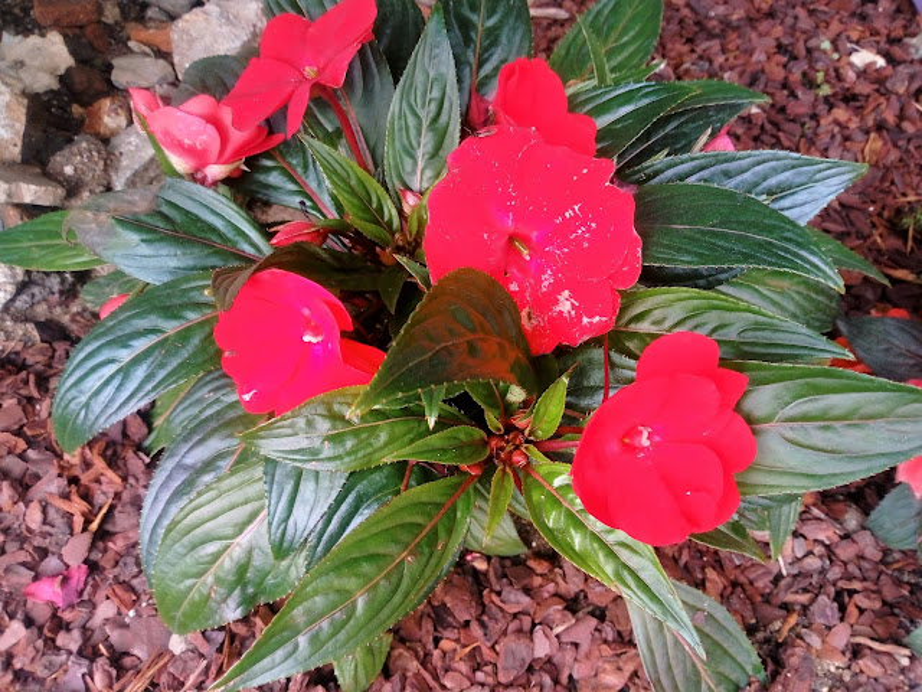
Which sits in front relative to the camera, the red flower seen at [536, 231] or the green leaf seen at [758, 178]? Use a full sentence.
Of the green leaf seen at [758, 178] and the red flower seen at [536, 231], the one nearer the lens is the red flower.
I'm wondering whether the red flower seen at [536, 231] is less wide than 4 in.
Yes.
